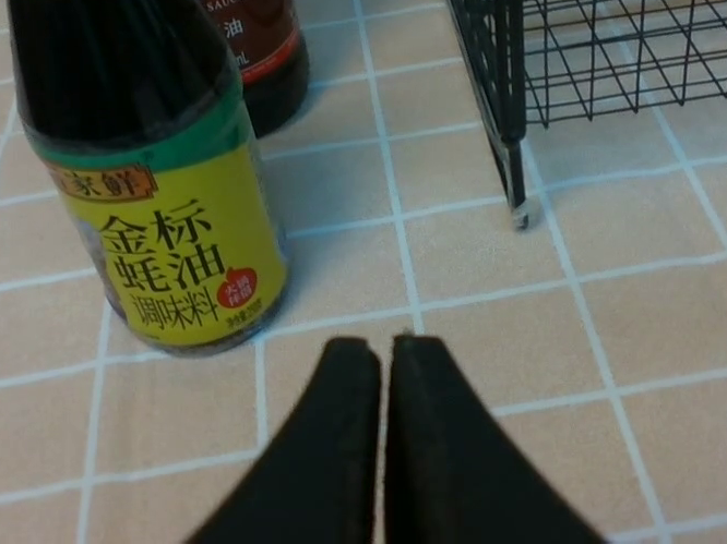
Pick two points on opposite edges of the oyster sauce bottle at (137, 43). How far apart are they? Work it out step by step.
Real span ≈ 4.8 cm
Edges: (15, 72), (214, 25)
Span in pixels = √((214 - 15)² + (72 - 25)²) = 204 px
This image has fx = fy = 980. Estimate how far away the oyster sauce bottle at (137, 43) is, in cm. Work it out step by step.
Distance from the camera = focal length × real span / span in pixels = 980 × 4.8 / 204 = 23.1 cm
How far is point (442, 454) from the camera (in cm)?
8.6
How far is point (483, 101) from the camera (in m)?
0.35
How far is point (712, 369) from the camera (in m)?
0.27
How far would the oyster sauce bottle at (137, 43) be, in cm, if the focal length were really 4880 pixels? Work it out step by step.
Distance from the camera = focal length × real span / span in pixels = 4880 × 4.8 / 204 = 114.8 cm
